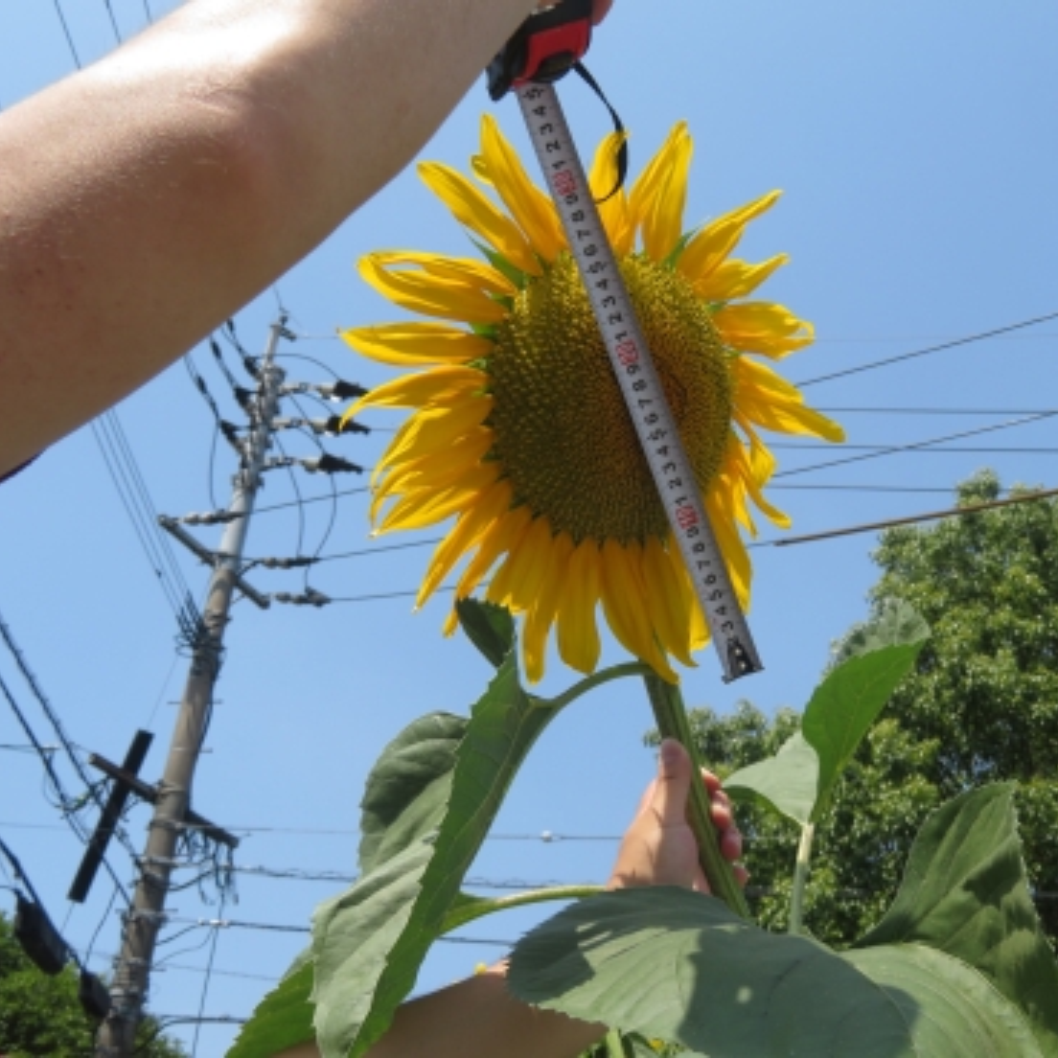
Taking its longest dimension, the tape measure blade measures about 35.7 centimetres.
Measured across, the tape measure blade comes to 2.1 centimetres.
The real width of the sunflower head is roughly 29.0 centimetres.
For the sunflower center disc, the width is 14.8 centimetres.
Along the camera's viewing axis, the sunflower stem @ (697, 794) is 108.5 centimetres out.
